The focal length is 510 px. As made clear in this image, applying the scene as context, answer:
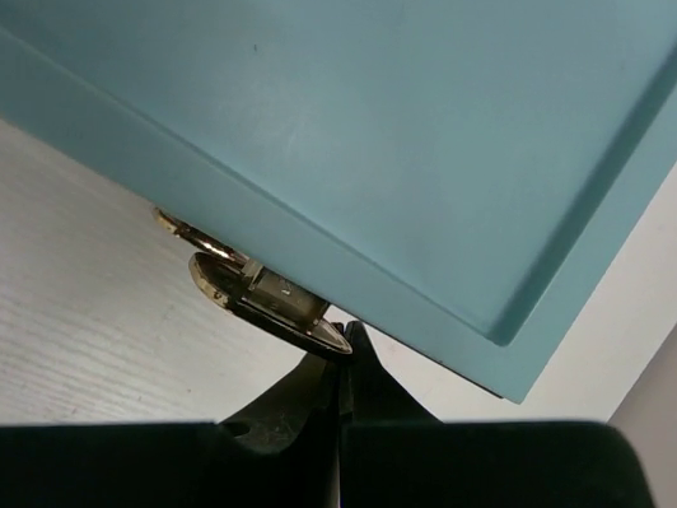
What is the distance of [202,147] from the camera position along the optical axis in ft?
0.220

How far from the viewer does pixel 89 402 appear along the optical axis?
0.696 ft

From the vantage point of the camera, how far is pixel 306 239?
7.3 centimetres

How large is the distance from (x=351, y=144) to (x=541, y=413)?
0.328 m

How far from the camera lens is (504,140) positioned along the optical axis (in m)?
0.084

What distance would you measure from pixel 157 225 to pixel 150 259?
0.014 metres

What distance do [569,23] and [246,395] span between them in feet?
0.684

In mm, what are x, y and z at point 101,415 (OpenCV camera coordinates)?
(-101, 69, 216)

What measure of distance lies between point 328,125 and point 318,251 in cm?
1.8

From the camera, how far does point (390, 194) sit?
77 mm

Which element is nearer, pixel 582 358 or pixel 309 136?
pixel 309 136

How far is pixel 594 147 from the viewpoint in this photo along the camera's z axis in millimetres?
93

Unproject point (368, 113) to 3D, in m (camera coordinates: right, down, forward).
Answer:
(0.004, -0.020, 0.072)

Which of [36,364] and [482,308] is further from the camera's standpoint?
[36,364]

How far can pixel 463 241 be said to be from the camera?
0.280ft

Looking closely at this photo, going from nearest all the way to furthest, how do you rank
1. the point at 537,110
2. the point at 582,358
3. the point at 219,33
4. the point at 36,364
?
the point at 219,33 < the point at 537,110 < the point at 36,364 < the point at 582,358

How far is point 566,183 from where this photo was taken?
0.302 feet

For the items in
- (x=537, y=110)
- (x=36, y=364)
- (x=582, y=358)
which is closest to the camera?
(x=537, y=110)

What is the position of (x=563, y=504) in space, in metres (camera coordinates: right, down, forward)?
(0.014, 0.015, 0.029)

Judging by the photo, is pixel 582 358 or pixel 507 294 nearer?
pixel 507 294

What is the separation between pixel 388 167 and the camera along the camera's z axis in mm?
76

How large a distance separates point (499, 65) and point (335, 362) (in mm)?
66
